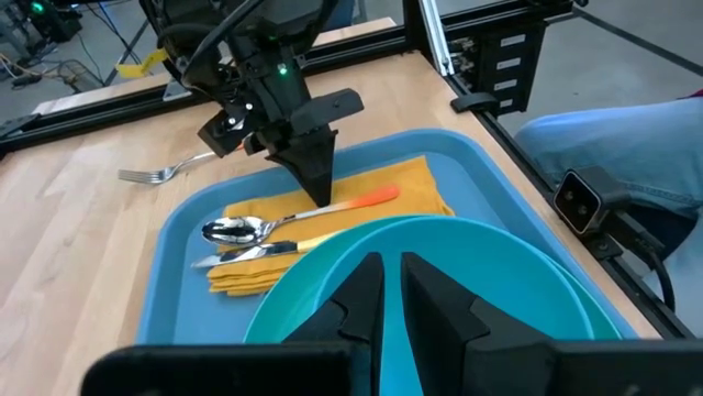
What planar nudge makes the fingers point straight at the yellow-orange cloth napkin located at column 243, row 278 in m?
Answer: Left 0.112 m, then down 0.122 m
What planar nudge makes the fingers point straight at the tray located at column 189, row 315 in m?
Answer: Left 0.158 m, then down 0.148 m
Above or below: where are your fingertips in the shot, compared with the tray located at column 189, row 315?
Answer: Above
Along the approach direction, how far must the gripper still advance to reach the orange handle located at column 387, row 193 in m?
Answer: 0.255 m
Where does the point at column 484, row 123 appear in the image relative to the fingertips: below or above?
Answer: Above
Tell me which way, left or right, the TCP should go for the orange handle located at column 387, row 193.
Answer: Right
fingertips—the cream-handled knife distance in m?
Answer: 0.243 m
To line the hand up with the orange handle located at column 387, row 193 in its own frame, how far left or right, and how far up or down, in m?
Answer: Right 0.023 m, then down 0.063 m
